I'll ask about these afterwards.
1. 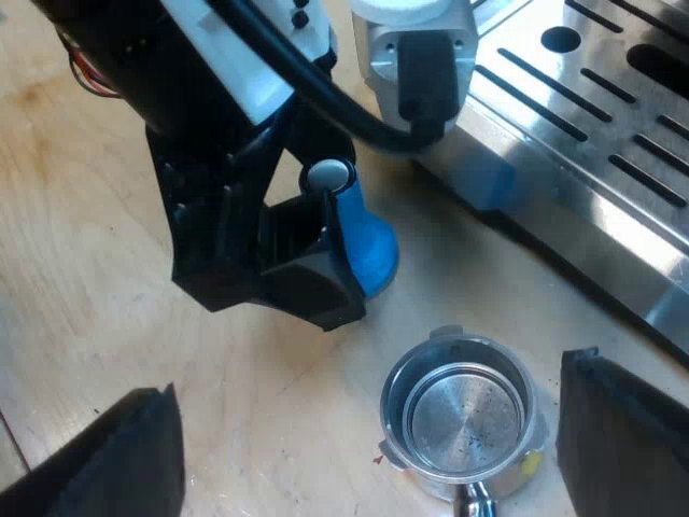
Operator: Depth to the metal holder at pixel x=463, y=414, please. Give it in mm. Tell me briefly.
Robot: It's 272 mm away.
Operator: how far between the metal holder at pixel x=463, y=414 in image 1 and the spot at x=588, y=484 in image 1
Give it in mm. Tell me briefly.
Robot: About 173 mm apart.
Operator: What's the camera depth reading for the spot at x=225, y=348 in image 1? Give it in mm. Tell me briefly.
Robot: Estimated at 317 mm.
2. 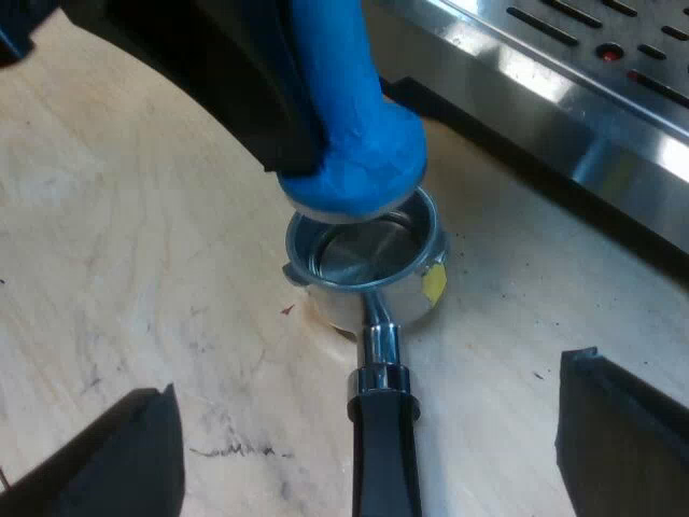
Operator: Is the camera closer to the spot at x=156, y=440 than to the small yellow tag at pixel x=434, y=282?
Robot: yes
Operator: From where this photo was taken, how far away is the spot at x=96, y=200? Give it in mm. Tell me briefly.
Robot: The spot at x=96, y=200 sits about 323 mm away.
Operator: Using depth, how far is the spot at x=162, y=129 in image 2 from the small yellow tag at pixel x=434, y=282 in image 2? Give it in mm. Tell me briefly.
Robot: Around 183 mm, point to point.
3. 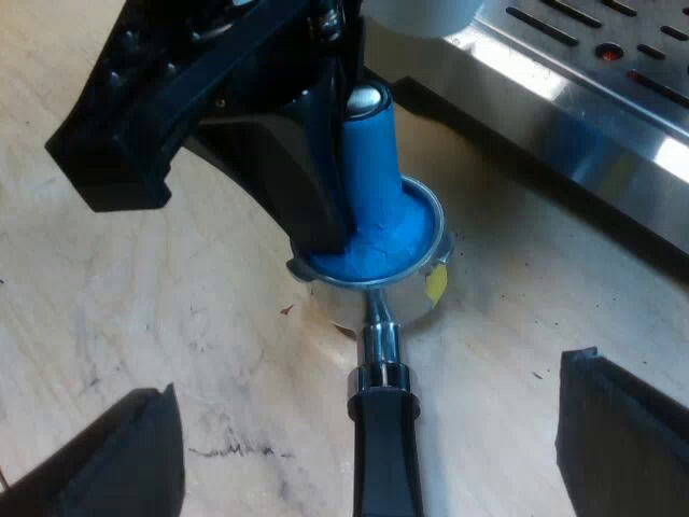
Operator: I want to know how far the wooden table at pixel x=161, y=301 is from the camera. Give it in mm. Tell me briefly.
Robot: The wooden table at pixel x=161, y=301 sits about 286 mm away.
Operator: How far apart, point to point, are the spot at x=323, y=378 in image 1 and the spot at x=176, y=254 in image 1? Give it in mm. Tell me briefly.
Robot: Estimated: 127 mm.
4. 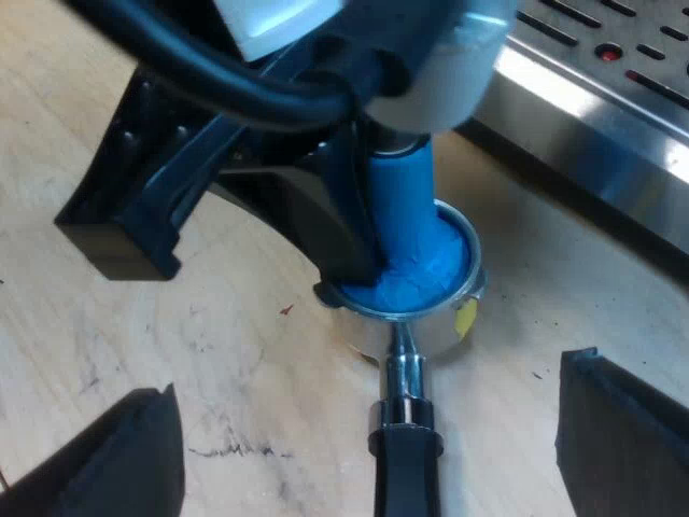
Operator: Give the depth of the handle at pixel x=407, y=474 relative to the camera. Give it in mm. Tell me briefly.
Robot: Estimated at 211 mm.
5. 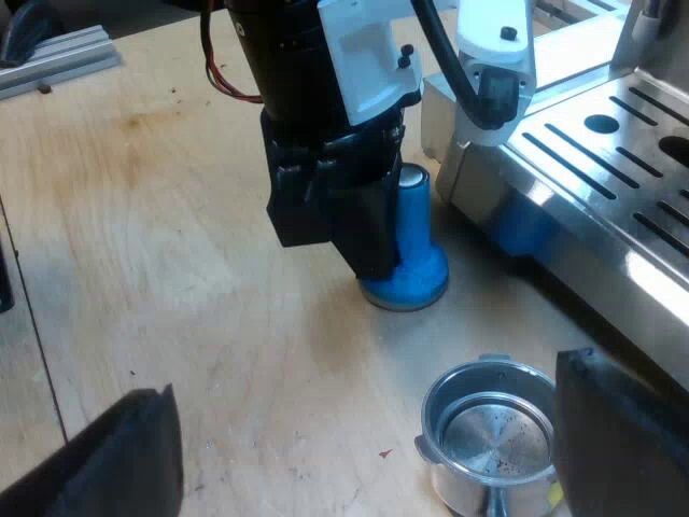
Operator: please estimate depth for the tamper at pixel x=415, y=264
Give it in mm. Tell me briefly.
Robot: That's 342 mm.
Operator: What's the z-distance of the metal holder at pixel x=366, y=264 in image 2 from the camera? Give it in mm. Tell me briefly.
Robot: Around 266 mm.
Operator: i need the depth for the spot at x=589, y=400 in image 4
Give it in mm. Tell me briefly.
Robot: About 98 mm.
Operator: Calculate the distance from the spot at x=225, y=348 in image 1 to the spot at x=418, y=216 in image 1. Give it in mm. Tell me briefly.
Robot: 119 mm or so.
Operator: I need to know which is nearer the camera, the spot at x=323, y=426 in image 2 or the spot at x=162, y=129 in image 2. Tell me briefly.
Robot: That's the spot at x=323, y=426 in image 2.
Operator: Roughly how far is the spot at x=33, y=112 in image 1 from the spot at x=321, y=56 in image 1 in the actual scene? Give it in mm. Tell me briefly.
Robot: Straight line: 281 mm.
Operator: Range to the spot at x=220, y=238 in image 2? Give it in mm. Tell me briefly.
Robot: 304 mm or so.
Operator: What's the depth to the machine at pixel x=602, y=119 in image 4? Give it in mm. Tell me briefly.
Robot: The machine at pixel x=602, y=119 in image 4 sits about 250 mm away.
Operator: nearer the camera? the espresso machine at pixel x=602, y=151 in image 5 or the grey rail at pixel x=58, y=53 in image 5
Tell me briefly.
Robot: Should be the espresso machine.
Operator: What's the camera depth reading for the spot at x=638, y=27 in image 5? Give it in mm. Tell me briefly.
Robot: Somewhere near 378 mm.
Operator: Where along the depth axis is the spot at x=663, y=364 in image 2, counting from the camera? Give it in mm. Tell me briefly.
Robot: Roughly 249 mm from the viewpoint.
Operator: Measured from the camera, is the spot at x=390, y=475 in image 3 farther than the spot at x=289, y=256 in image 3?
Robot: no
